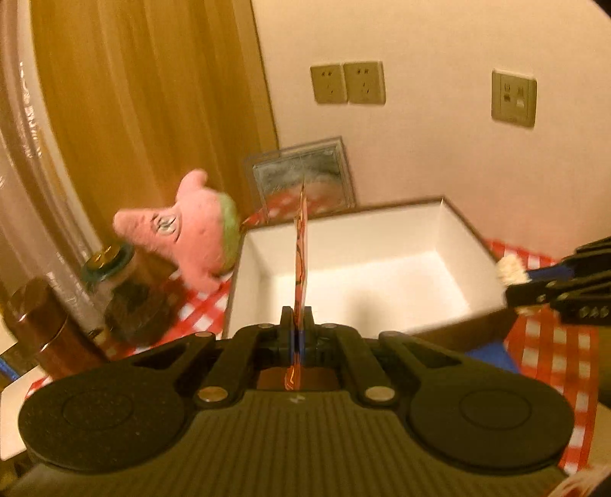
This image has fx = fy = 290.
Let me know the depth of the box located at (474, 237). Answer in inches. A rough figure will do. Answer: 14 inches
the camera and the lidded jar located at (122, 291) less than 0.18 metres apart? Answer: no
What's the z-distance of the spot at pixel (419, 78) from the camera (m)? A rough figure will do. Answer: 0.42 metres
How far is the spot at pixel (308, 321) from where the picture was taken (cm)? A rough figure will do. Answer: 12 centimetres
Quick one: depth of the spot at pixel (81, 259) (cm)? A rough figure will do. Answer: 39 centimetres
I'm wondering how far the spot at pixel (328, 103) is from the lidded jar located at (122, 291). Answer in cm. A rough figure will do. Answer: 54 centimetres
